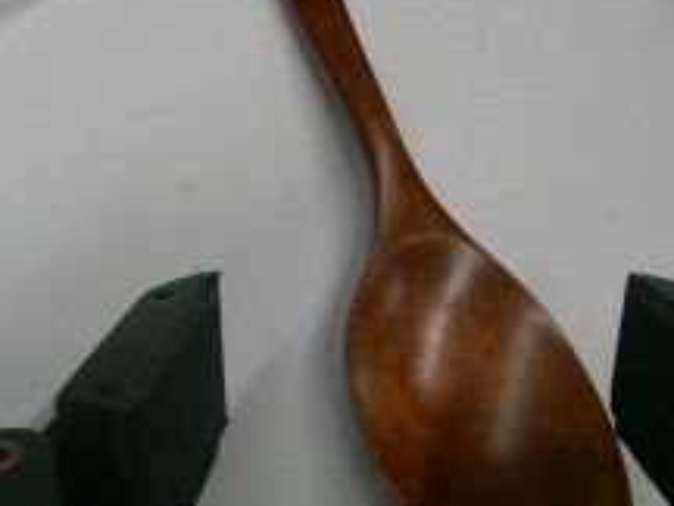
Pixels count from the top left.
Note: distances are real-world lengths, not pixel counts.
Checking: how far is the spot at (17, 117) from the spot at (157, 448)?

about 10 centimeters

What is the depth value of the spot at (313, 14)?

about 17 centimeters

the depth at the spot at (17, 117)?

about 14 centimeters

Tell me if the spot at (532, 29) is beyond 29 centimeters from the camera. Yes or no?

no

